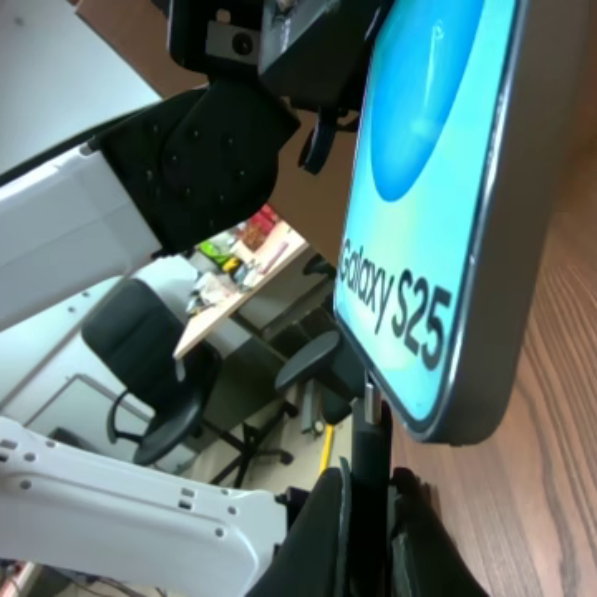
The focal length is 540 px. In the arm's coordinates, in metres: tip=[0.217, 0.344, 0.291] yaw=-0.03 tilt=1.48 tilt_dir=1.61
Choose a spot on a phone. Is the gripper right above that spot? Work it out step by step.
Phone: pixel (473, 67)
Spot straight below the gripper: below the image
Error right in the image: about 0.054 m
Error up in the image: about -0.004 m
Image right, in the arm's axes = (cos(yaw), sin(yaw)) = (cos(-0.03), sin(-0.03)) = (1.000, -0.030)
Image up, in the arm's axes = (-sin(yaw), cos(yaw)) = (0.030, 1.000)
Move = error right * image right + error up * image up = 0.054 * (1.000, -0.030) + (-0.004) * (0.030, 1.000) = (0.054, -0.006) m
New position = tip + move = (0.217, 0.344) + (0.054, -0.006) = (0.271, 0.338) m
Distance to move = sqrt(0.054^2 + (-0.006)^2) = 0.054 m
Lined up (within 0.02 m)? 0.054 >= 0.02, so no
